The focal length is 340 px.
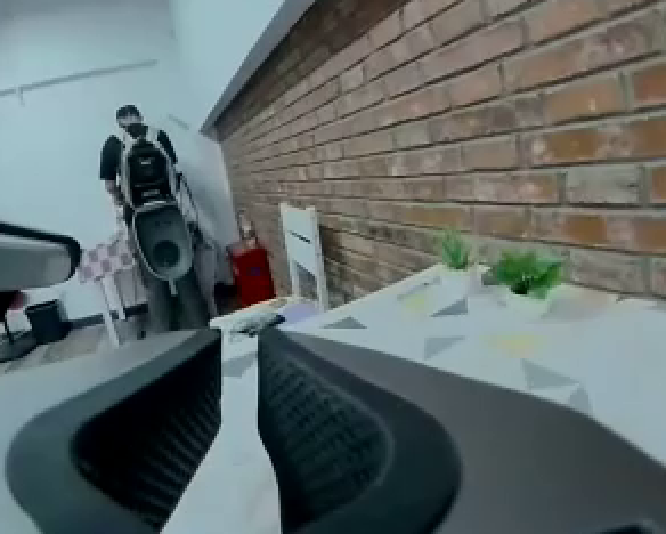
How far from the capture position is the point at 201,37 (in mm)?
1466

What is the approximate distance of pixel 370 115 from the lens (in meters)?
0.804

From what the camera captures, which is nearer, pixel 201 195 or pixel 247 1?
pixel 247 1

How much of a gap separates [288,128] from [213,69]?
0.642m

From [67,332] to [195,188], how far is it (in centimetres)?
163.2

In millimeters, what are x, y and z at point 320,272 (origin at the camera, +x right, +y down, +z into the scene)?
(-41, 20, 1205)

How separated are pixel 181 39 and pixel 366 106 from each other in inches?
83.46

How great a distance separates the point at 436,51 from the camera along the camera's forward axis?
55.8 centimetres

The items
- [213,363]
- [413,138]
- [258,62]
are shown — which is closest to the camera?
[213,363]

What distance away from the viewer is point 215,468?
1.105 ft

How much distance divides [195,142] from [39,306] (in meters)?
1.893

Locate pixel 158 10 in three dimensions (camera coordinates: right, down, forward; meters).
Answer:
(-1.406, -2.119, 2.100)

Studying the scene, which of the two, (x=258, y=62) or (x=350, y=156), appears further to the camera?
(x=258, y=62)

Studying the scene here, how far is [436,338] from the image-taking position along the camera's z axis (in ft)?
1.675

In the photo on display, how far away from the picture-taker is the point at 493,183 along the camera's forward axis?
1.927ft

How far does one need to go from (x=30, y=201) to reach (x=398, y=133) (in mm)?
2863

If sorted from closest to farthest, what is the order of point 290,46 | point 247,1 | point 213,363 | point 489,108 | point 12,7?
1. point 213,363
2. point 489,108
3. point 247,1
4. point 290,46
5. point 12,7

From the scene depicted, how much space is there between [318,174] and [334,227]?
0.620ft

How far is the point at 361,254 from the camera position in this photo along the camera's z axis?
1.093m

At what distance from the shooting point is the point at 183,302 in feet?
7.235

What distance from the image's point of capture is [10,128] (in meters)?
1.836

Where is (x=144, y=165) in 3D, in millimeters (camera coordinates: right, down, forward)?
(-1087, -557, 1747)

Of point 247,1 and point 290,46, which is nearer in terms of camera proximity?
point 247,1
